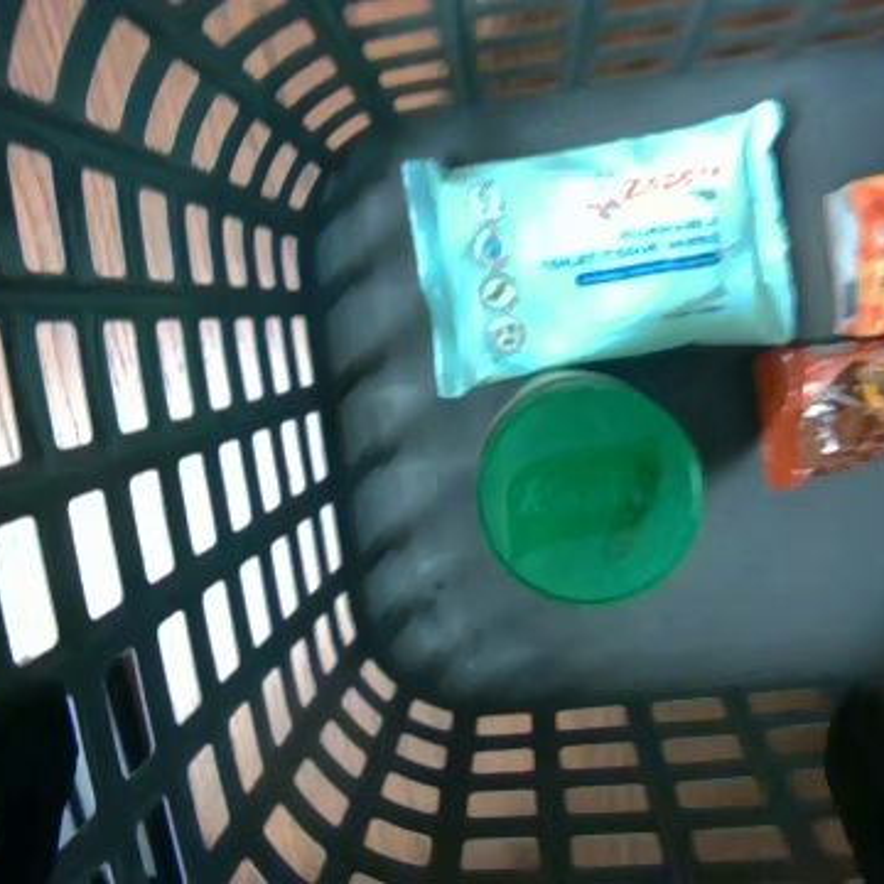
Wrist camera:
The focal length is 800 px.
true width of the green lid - 63 millimeters.
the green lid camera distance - 231 millimeters.
